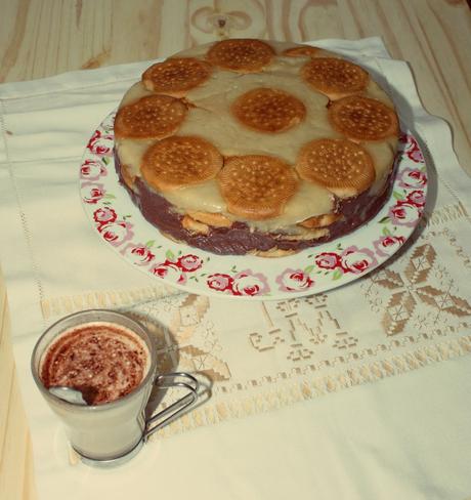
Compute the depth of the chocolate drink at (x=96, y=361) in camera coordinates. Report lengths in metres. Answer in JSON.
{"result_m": 0.786}

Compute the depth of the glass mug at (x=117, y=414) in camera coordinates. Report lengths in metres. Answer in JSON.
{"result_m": 0.762}

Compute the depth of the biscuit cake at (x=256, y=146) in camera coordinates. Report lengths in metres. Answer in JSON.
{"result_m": 0.896}

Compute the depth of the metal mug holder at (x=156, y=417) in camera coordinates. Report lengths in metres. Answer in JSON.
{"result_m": 0.829}

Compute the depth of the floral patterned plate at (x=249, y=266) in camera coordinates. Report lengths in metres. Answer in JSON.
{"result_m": 0.873}

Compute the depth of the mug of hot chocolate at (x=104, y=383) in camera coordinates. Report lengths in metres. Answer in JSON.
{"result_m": 0.776}

